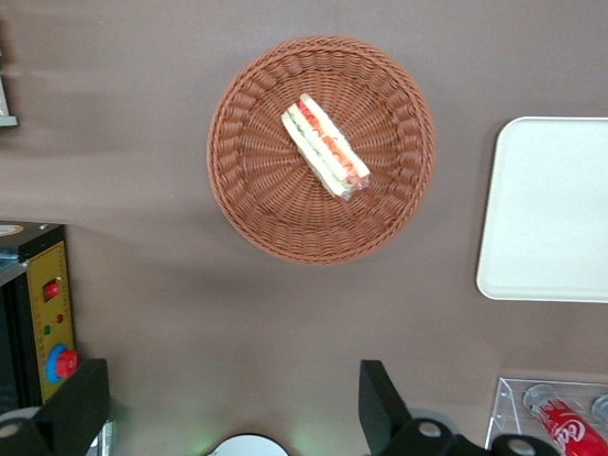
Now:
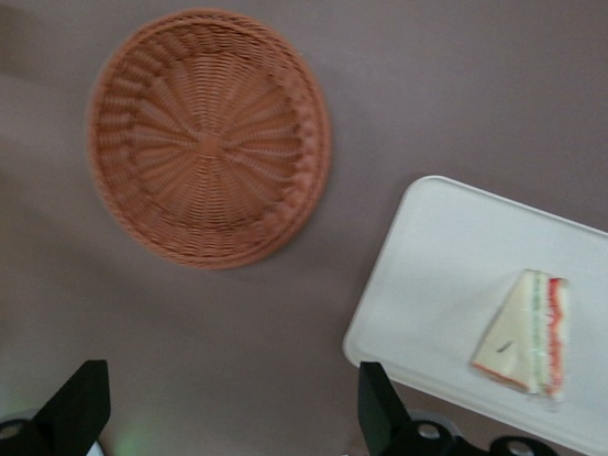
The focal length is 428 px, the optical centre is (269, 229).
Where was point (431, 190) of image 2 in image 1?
[520, 131]
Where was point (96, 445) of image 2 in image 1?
[278, 447]
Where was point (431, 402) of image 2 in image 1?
[563, 309]
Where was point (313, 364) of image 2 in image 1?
[453, 311]
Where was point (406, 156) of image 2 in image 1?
[487, 109]
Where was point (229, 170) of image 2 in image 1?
hidden
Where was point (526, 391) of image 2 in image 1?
out of view
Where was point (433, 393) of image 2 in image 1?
[564, 301]
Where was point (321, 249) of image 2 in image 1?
[434, 212]
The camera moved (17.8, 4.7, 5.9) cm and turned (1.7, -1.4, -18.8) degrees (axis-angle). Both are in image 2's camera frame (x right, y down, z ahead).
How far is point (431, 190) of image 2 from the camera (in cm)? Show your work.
Same point in image 1: (520, 131)
Lens distortion: small
With the camera's turn undone = (520, 131) rotated by (-1.7, 1.4, 18.8) degrees = (550, 231)
Parallax in x = 550 - 431 = 119 px
Pixels from centre = 550 - 269 = 281 px
Depth = (focal length * move right - pixels from centre * move ahead) / parallax = (428 * 17.8 - 281 * 5.9) / 119 = (7618.4 - 1657.9) / 119 = 5960.5 / 119 = 50.1 cm
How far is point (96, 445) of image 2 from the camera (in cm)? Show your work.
Same point in image 1: (278, 447)
Lens distortion: small
With the camera's turn undone = (278, 447) rotated by (-1.7, 1.4, 18.8) degrees = (215, 456)
Parallax in x = 215 - 96 = 119 px
Pixels from centre = 215 - 269 = -54 px
Depth = (focal length * move right - pixels from centre * move ahead) / parallax = (428 * 17.8 - (-54) * 5.9) / 119 = (7618.4 - (-318.6)) / 119 = 7937 / 119 = 66.7 cm
